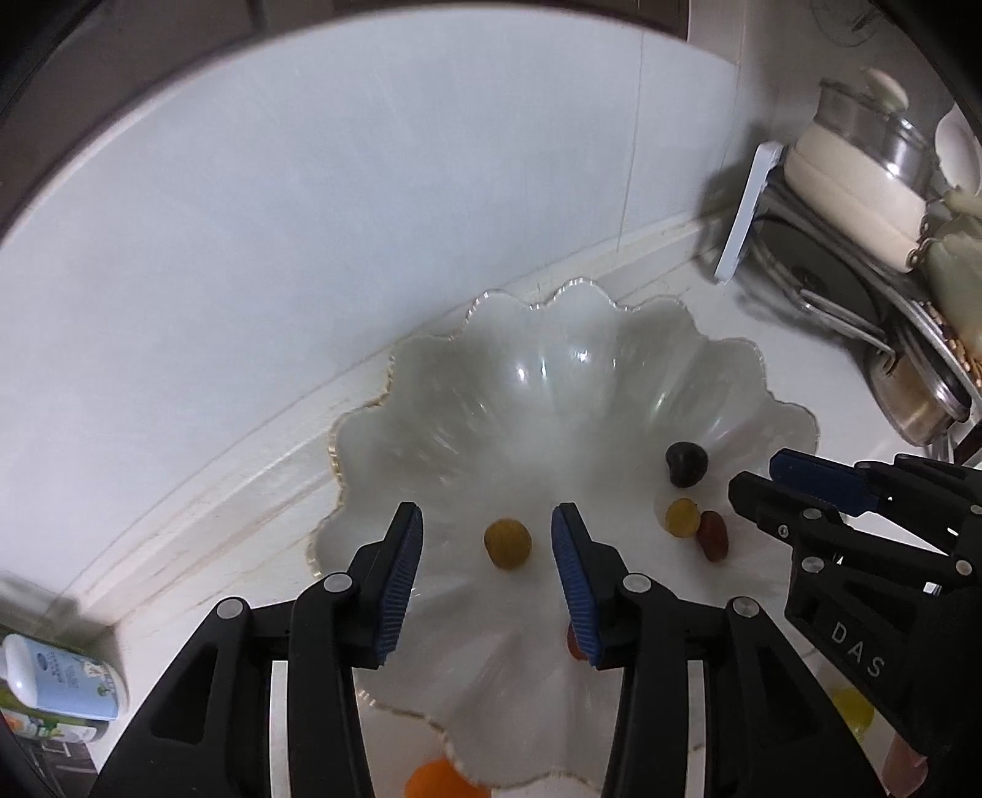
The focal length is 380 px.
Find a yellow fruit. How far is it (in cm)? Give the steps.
Pixel: (506, 544)
Edge pixels: (487, 552), (530, 534)
Span in the image = sqrt((530 - 487)^2 + (552 - 534)^2) = 47 px
True span ≈ 2.5 cm
Depth = focal length * true span / span in the image = 380 * 2.5 / 47 = 20.2 cm
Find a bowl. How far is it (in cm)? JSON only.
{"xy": [724, 369], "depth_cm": 21.0}
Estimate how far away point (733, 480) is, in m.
0.13
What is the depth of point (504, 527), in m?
0.20
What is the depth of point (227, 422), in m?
0.18
